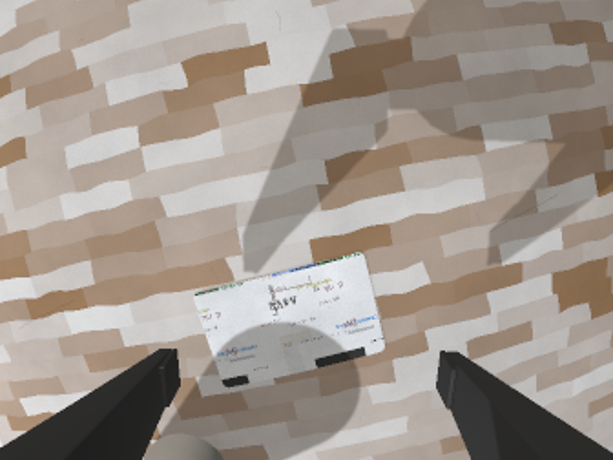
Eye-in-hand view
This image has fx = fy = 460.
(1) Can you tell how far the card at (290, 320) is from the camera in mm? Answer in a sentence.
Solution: From the viewpoint of this photo, the card at (290, 320) is 223 mm away.
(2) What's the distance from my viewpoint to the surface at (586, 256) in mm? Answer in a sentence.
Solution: The surface at (586, 256) lies at roughly 223 mm from the camera.
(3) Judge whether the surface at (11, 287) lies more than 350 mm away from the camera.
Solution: No
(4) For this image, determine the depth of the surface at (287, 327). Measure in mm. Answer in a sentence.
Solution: The distance from the camera to the surface at (287, 327) is 223 mm.
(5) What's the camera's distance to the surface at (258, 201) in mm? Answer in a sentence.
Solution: Looking through the camera, the surface at (258, 201) is about 214 mm away.
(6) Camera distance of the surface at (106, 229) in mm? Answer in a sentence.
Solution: Measured from the camera, the surface at (106, 229) is 214 mm away.
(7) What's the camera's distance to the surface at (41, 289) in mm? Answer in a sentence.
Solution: In camera coordinates, the surface at (41, 289) has a depth of 218 mm.
